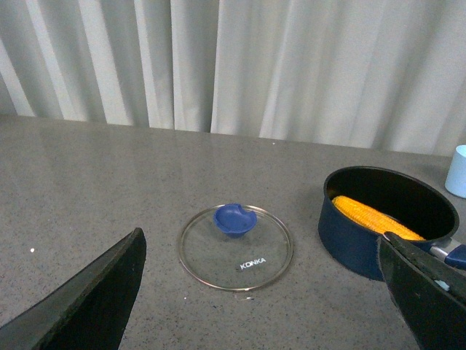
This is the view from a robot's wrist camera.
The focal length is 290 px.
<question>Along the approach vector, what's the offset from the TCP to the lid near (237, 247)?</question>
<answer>240 mm</answer>
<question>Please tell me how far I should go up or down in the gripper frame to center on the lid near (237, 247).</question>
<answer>down by 229 mm</answer>
